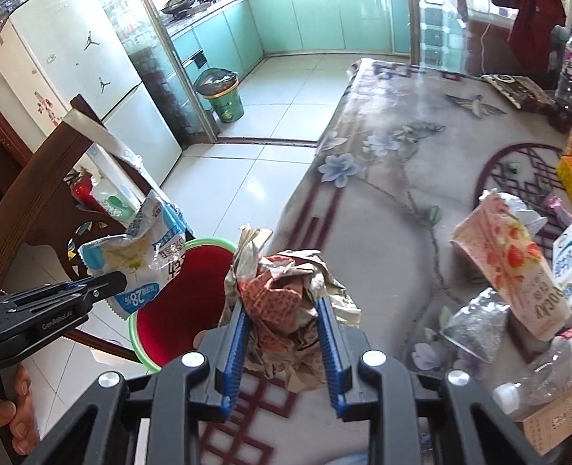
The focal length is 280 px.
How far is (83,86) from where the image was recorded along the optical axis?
1.005m

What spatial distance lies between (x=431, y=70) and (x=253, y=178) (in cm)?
113.6

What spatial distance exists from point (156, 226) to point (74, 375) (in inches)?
63.73

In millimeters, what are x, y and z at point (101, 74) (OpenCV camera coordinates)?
(-958, -821, 1073)

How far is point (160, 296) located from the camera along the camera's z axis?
0.492 metres

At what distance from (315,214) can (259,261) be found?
0.243 meters

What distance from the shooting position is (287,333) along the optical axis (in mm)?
110

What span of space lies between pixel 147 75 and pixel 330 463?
6.543 feet

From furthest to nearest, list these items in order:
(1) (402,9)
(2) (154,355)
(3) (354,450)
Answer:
(1) (402,9) > (2) (154,355) > (3) (354,450)

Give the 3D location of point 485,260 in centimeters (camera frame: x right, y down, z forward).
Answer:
(21.3, 2.9, 25.0)

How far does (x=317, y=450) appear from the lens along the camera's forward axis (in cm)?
21.0

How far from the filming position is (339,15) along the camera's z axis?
74.81 inches

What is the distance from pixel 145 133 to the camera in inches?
58.16

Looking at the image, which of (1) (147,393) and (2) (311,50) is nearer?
(1) (147,393)

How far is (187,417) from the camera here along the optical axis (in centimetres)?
5.3

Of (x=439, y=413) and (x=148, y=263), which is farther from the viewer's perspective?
(x=148, y=263)

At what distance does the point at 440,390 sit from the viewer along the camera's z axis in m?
0.062
